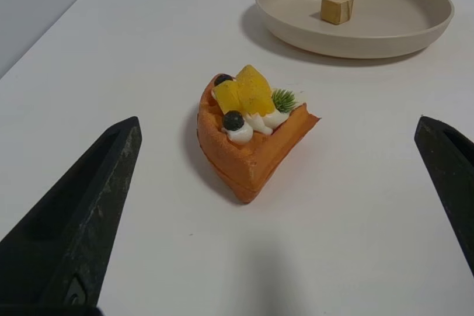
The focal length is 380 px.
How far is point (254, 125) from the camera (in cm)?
22.7
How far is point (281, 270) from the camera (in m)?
0.199
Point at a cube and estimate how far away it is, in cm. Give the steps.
Location: (337, 9)
Opposite edges: (321, 7), (351, 11)
Size in pixels = √((351 - 321)² + (11 - 7)²) = 30 px
Real size ≈ 3.5 cm
Depth = focal length × real size / size in pixels = 380 × 3.5 / 30 = 44.3 cm
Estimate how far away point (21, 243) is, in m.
0.072
